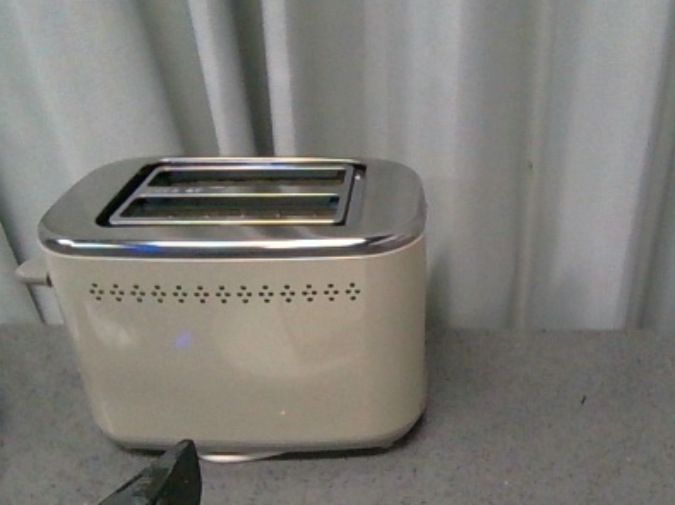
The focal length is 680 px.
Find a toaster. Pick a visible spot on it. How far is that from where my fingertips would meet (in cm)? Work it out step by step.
Where the fingertips would meet: pixel (463, 459), depth ≈ 10.0 cm
Toaster: pixel (240, 297), depth ≈ 42.2 cm
Forward = object depth - fingertip depth = 42.2 - 10.0 = 32.2 cm
Right of the fingertips ≈ -11.3 cm
Down from the fingertips ≈ -2.8 cm
Total distance = sqrt(forward^2 + right^2 + down^2) = sqrt(32.2^2 + (-11.3)^2 + (-2.8)^2) = 34.2 cm
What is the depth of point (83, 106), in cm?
55.2
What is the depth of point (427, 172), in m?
0.61
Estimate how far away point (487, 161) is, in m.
0.60
